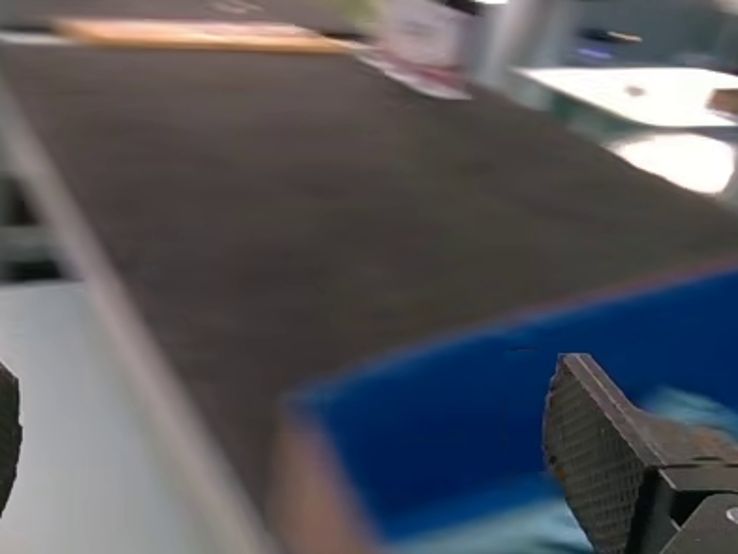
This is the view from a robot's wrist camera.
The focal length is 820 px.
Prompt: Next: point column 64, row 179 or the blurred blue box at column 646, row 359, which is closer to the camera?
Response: Looks like the blurred blue box at column 646, row 359.

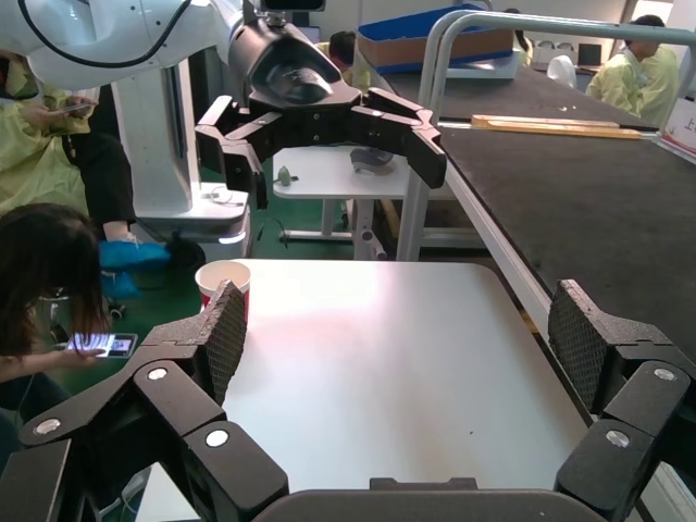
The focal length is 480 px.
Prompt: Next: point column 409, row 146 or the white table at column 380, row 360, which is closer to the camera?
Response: Looks like point column 409, row 146.

